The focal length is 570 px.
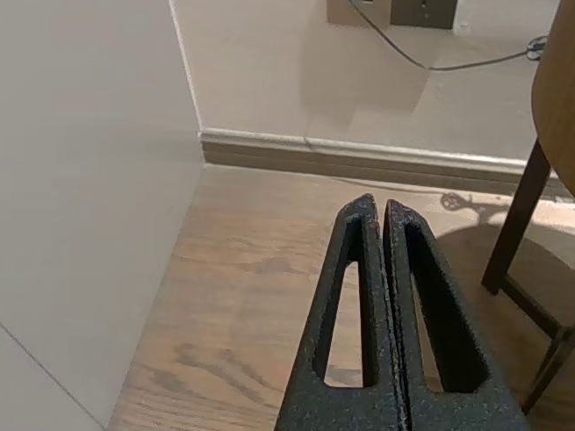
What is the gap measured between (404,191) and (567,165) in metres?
0.61

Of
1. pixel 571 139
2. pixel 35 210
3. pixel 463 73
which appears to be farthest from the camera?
pixel 463 73

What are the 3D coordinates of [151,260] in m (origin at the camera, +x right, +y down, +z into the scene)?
(-0.216, 0.073, 0.938)

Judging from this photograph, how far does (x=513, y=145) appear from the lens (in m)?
0.93

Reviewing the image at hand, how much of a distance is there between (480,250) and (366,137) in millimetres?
277

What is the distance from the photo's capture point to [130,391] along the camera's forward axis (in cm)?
87.6

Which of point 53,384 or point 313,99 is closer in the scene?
point 53,384

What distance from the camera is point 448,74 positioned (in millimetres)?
857

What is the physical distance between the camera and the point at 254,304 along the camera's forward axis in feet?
3.14

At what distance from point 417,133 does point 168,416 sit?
59.7 cm

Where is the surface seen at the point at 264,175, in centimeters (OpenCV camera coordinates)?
(-4.3, -7.7, 115.1)

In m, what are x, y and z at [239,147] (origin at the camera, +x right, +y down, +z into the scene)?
(-0.088, -0.127, 1.090)

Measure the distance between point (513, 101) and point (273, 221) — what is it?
465 mm

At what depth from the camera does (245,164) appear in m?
1.15

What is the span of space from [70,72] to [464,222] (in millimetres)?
667

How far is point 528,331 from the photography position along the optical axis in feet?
2.80

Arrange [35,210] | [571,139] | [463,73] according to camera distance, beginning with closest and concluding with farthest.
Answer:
[571,139] < [35,210] < [463,73]

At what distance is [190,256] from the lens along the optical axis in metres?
1.04

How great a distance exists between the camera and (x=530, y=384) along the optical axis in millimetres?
796

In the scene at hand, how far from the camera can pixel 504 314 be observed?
87.6 cm

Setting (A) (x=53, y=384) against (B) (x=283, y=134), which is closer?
(A) (x=53, y=384)

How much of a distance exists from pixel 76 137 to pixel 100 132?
0.06 meters

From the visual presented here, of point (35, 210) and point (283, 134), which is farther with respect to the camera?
point (283, 134)
